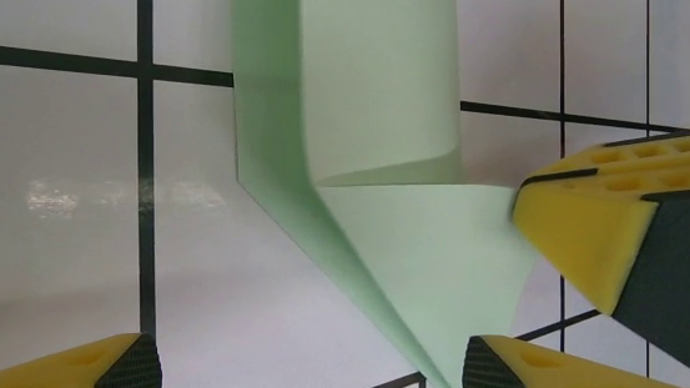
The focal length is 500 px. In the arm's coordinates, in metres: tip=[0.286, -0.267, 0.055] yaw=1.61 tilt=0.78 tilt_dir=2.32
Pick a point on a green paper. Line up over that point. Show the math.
Green paper: at (345, 9)
Where the gripper would land: (205, 308)
Offset right in the picture: about 0.042 m
Offset up in the picture: about 0.086 m
Picture right, in the arm's axes = (cos(yaw), sin(yaw)) = (cos(1.61), sin(1.61)) = (-0.039, 0.999)
Picture up, in the arm's axes = (-sin(yaw), cos(yaw)) = (-0.999, -0.039)
Move = offset right * picture right + offset up * picture up = 0.042 * (-0.039, 0.999) + 0.086 * (-0.999, -0.039) = (-0.088, 0.039) m
Target = tip + move = (0.286, -0.267) + (-0.088, 0.039) = (0.198, -0.228) m
Distance to move = sqrt((-0.088)^2 + 0.039^2) = 0.096 m
Lined up before moving (within 0.02 m)? 0.096 >= 0.02, so no
